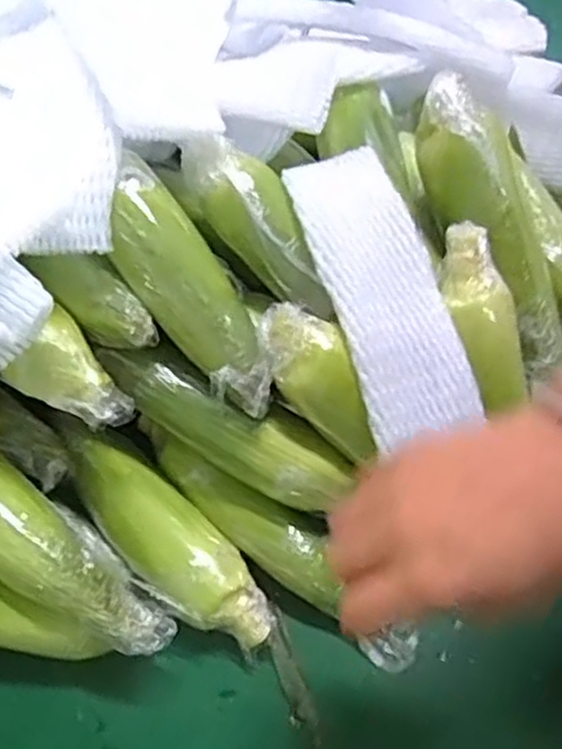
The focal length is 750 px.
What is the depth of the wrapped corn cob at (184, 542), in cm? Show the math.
Opposite edges: (70, 443), (267, 641)
True size ≈ 19.8 cm
Size in the image = √((267 - 70)² + (641 - 443)²) = 279 px
Depth = focal length · true size / size in the image = 750 · 19.8 / 279 = 53.2 cm
